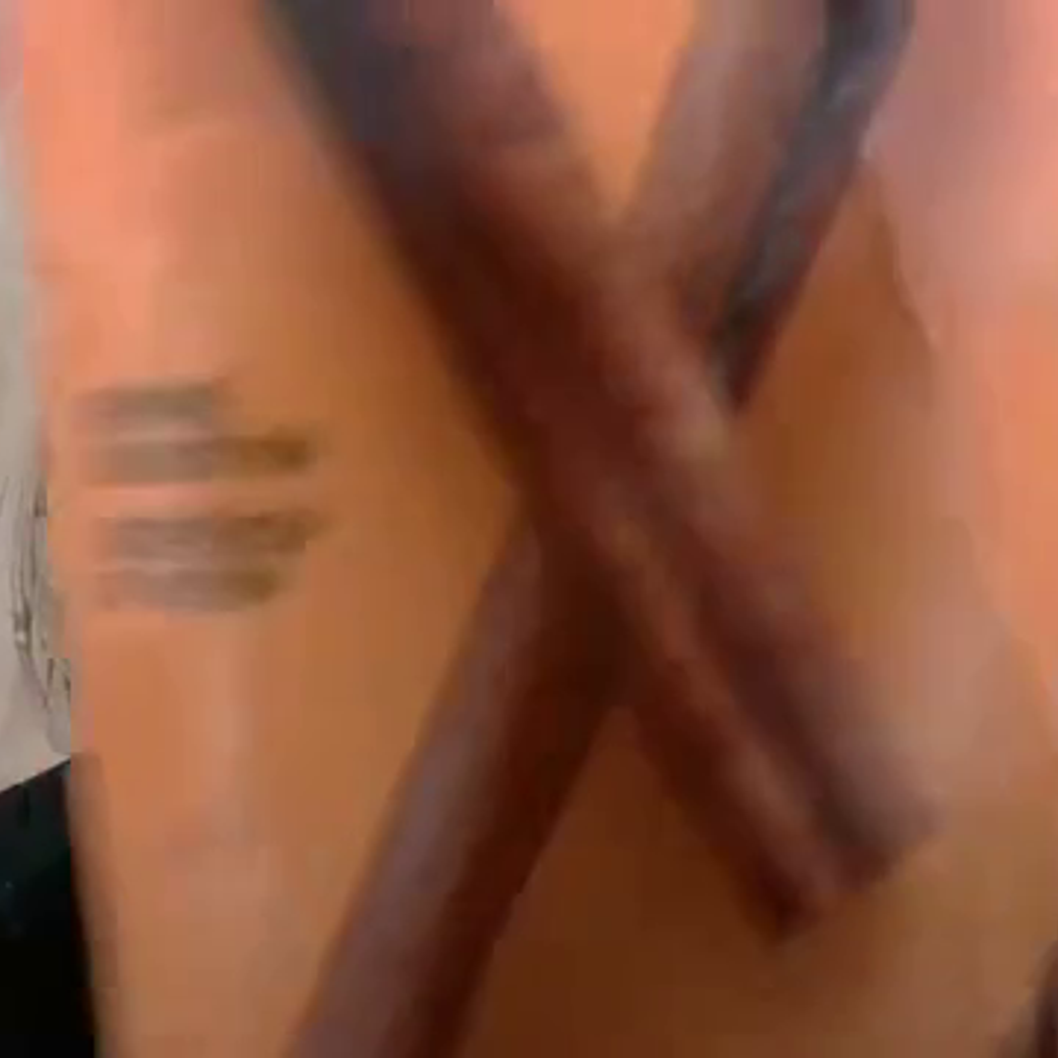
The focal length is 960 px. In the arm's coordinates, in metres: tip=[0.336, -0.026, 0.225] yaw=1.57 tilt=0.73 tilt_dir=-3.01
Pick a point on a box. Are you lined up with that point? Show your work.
Box: pixel (571, 530)
Going straight down, the gripper lands at: (631, 698)
Error right in the picture ≈ -0.002 m
Error up in the picture ≈ 0.000 m
Picture right, in the arm's axes = (cos(yaw), sin(yaw)) = (cos(1.57), sin(1.57)) = (0.001, 1.000)
Picture up, in the arm's axes = (-sin(yaw), cos(yaw)) = (-1.000, 0.001)
Move = error right × picture right + error up × picture up = -0.002 × (0.001, 1.000) + 0.000 × (-1.000, 0.001) = (0.000, -0.002) m
Target = tip + move = (0.336, -0.026) + (0.000, -0.002) = (0.336, -0.028) m
Distance to move = √(0.000² + (-0.002)²) = 0.002 m
Lined up (within 0.02 m)? 0.002 < 0.02, so yes
